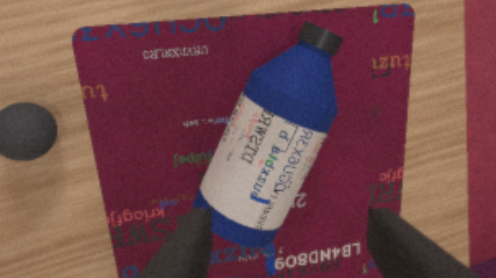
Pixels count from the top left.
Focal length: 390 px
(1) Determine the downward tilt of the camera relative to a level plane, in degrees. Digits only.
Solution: 66
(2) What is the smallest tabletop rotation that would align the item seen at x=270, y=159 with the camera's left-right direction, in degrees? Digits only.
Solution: 66
